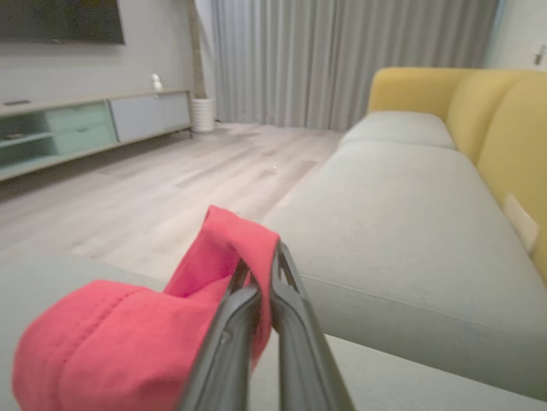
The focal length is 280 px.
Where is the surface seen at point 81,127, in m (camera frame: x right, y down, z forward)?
(-1.335, -0.543, 1.926)

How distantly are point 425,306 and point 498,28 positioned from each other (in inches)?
124.75

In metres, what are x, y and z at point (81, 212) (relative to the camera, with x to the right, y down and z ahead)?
(-1.032, 0.037, 1.456)

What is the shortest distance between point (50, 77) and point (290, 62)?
2.418 meters

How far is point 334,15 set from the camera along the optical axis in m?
3.086

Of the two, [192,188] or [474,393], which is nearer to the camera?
[474,393]

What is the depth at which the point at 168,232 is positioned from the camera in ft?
4.219

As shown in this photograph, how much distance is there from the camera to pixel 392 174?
0.906 m

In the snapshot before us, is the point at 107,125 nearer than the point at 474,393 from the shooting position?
No

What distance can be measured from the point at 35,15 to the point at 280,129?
2410 mm

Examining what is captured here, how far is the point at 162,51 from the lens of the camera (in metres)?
2.927

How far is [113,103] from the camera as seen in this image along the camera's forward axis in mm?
2092

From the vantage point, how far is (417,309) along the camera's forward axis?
442mm

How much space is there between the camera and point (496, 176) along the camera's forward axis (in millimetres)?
955

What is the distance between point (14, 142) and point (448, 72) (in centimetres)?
296.1

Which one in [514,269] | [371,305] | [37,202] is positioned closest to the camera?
[371,305]

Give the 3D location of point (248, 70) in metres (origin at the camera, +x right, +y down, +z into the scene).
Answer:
(-0.321, -1.684, 3.643)

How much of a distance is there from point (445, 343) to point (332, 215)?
1.075ft

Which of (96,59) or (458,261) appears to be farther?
(96,59)

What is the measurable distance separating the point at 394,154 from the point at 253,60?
2.996 metres

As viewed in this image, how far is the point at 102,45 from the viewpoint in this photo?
2.330 meters

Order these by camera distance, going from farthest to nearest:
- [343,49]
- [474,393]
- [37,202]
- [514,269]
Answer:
[343,49]
[37,202]
[514,269]
[474,393]

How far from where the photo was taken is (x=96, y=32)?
2.164 m
